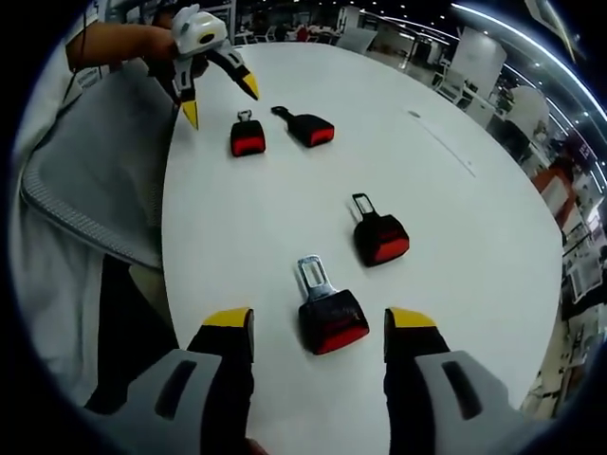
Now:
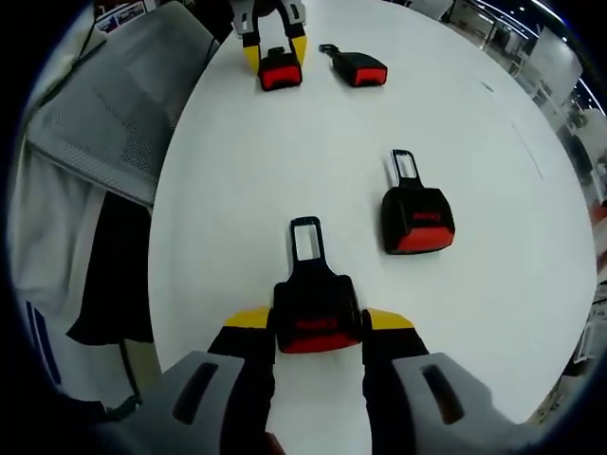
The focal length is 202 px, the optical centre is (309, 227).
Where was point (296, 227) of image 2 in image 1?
[303, 266]
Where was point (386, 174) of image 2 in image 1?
[351, 214]
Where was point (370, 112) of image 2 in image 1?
[326, 166]
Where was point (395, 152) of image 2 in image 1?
[354, 196]
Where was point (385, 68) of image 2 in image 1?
[332, 127]
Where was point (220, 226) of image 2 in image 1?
[237, 276]
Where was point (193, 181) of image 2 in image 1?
[199, 244]
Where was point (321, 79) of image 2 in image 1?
[281, 142]
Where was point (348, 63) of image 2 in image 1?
[303, 128]
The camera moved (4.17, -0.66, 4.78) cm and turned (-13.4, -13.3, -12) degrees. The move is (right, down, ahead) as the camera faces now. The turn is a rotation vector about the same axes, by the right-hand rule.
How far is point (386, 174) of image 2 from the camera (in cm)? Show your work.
Same point in image 1: (351, 214)
Lens distortion: too large to triangulate
Depth ≈ 16.6 cm
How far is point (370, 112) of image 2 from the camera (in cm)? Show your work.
Same point in image 1: (326, 166)
Lens distortion: too large to triangulate
Depth ≈ 19.4 cm
